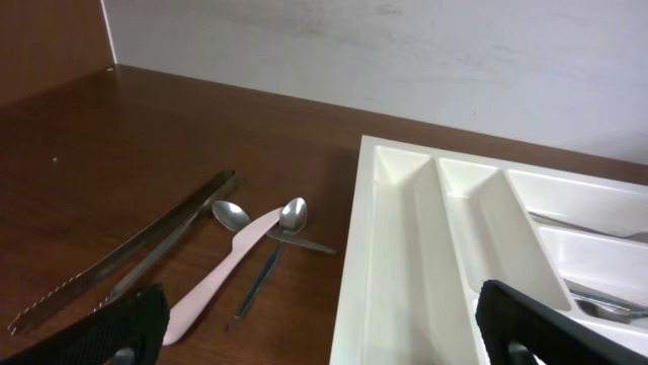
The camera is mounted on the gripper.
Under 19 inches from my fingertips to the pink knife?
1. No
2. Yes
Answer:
2
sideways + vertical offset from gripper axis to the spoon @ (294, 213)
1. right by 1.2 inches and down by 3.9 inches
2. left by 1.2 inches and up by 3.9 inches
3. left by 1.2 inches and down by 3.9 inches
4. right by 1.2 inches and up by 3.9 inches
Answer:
3
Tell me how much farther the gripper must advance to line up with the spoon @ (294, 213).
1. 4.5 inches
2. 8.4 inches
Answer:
2
